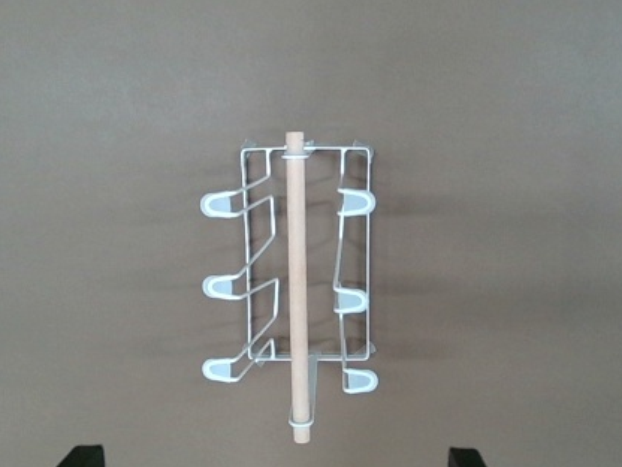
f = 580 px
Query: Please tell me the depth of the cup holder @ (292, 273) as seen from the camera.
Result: approx. 17.4 inches
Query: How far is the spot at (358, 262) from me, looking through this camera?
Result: approx. 24.4 inches
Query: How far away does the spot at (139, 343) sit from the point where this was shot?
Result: approx. 25.5 inches
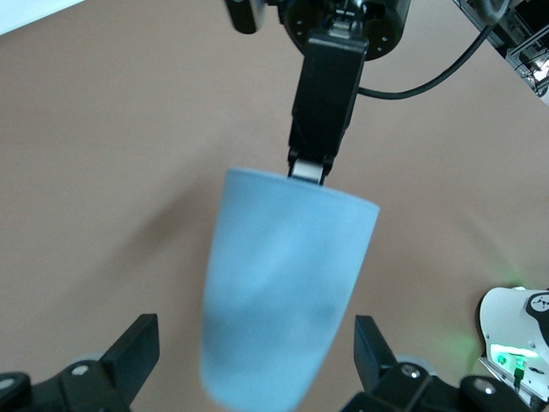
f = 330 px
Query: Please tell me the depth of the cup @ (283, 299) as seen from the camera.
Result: approx. 10.2 inches
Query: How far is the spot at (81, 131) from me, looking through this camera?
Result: approx. 19.8 inches
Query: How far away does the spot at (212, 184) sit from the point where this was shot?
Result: approx. 21.7 inches
